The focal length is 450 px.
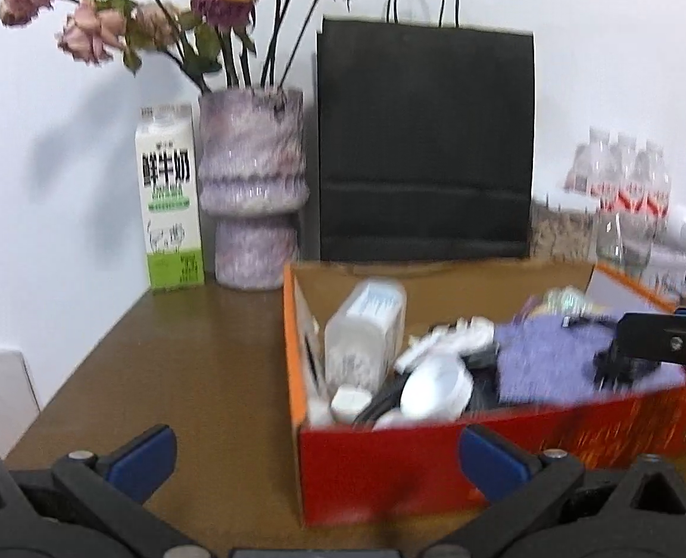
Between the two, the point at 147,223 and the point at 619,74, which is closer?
the point at 147,223

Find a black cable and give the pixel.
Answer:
(621,363)

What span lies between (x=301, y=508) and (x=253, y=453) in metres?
0.071

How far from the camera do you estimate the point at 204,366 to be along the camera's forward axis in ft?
1.187

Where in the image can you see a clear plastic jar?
(365,337)

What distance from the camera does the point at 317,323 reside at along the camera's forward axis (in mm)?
401

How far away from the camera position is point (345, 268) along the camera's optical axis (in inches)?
15.57

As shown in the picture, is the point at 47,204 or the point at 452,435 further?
the point at 47,204

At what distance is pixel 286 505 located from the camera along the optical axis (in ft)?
0.721

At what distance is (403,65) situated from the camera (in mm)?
465

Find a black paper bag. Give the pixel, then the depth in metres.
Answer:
(427, 146), 0.492 metres

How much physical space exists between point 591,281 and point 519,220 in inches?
4.88

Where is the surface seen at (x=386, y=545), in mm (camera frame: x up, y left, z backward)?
(-132, -23, -193)

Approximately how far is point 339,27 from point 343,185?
0.617ft

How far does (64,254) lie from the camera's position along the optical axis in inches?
24.57

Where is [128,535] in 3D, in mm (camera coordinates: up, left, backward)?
(-42, 35, -58)

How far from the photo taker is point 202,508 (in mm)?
213

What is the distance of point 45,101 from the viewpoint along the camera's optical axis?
0.543 meters

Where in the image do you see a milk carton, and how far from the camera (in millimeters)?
[170,197], 510 millimeters

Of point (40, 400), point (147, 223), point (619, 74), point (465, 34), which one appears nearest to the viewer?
point (465, 34)

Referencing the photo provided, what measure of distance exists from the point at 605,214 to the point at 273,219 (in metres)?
0.447

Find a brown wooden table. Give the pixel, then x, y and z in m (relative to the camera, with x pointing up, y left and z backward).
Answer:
(204, 372), at (-0.077, 0.116, -0.353)
